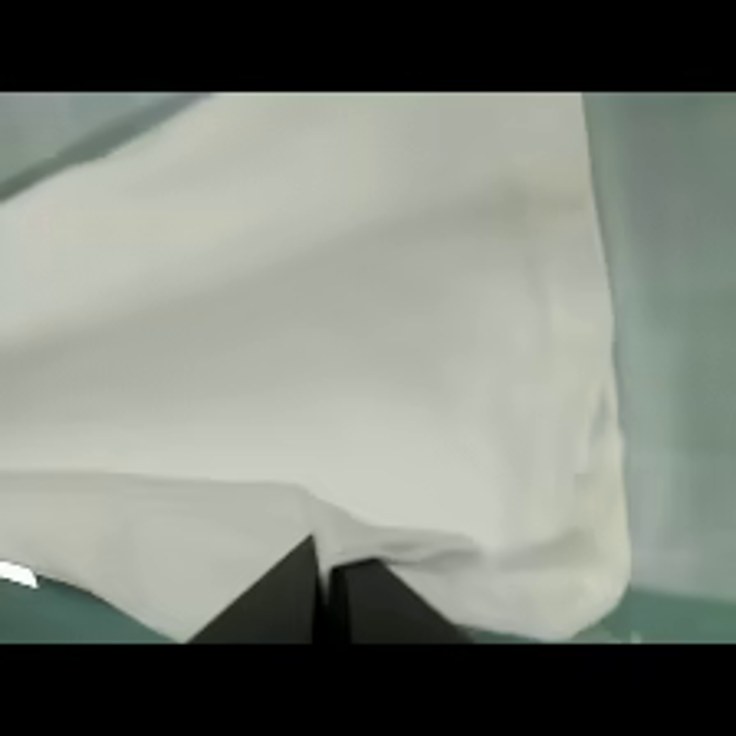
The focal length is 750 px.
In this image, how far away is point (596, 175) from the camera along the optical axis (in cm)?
21.0

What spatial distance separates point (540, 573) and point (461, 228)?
0.12m

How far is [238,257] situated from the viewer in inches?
10.93

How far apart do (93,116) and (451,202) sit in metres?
0.17

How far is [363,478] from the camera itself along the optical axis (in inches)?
10.77

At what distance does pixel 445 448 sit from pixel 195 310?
109 millimetres

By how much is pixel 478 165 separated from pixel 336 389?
9.1 cm

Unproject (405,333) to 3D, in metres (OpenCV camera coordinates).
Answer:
(0.030, -0.026, 0.258)

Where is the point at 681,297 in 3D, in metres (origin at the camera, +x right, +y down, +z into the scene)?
(0.099, -0.030, 0.206)

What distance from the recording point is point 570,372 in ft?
0.76

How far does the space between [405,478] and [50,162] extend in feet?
0.72

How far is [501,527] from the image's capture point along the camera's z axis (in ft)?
0.83

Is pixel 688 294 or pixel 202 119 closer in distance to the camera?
pixel 688 294

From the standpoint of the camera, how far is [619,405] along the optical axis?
0.22 m

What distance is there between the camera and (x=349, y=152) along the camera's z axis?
0.819 feet

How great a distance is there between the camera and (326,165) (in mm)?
256

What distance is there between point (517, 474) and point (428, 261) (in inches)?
3.00

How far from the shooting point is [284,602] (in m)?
0.15

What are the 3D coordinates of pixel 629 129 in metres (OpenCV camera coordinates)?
(0.082, -0.074, 0.201)
